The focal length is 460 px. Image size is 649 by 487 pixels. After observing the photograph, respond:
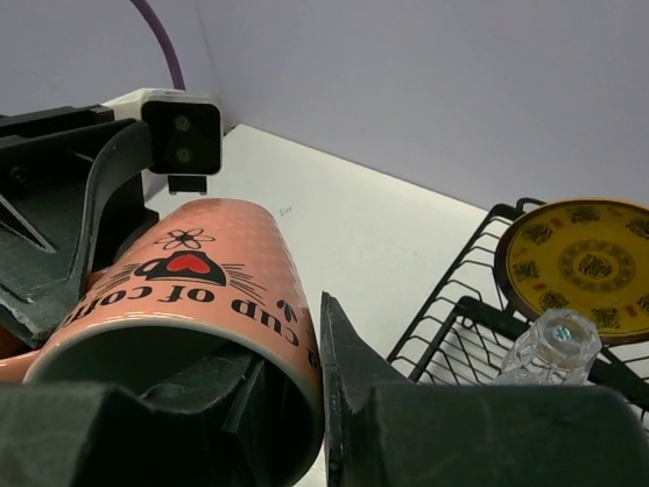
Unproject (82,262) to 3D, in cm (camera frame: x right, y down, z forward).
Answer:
(-7.5, 0.6, 14.0)

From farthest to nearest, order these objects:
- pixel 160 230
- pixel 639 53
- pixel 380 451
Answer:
1. pixel 639 53
2. pixel 160 230
3. pixel 380 451

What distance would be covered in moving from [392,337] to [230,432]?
0.607 meters

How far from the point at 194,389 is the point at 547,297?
412 millimetres

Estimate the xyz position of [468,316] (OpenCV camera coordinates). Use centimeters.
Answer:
(19.4, 9.8, 61.4)

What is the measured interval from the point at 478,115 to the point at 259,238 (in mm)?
632

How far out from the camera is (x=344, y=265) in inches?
29.17

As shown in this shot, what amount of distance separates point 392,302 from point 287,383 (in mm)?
587

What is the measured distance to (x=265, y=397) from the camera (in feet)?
0.311

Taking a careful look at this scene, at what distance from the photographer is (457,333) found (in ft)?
2.046

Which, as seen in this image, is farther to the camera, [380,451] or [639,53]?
[639,53]

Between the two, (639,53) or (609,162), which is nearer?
(639,53)

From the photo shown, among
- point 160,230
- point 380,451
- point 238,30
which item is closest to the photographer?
point 380,451

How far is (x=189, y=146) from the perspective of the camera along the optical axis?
0.251m

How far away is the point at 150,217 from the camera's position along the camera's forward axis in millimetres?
234

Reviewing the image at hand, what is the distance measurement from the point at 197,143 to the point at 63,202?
9.7 centimetres

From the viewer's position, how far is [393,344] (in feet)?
2.111

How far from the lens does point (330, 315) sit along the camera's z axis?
0.123m

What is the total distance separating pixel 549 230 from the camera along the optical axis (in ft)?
1.245

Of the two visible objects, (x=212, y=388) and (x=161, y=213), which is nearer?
(x=212, y=388)

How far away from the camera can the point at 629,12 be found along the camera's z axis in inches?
19.80

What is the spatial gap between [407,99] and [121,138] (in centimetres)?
61.7

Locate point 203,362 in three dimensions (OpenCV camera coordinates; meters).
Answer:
(-0.024, 0.024, 0.091)
